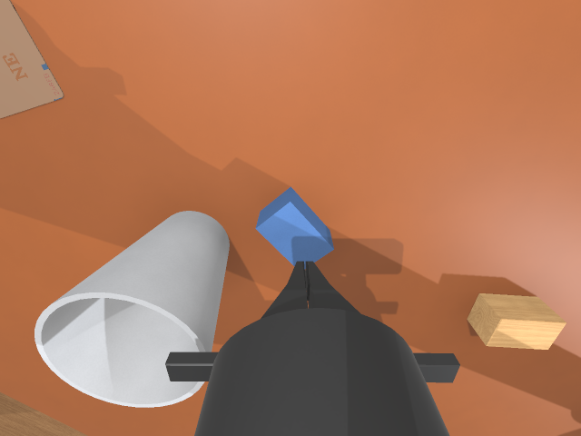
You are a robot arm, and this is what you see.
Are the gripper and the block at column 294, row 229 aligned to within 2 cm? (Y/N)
Y.
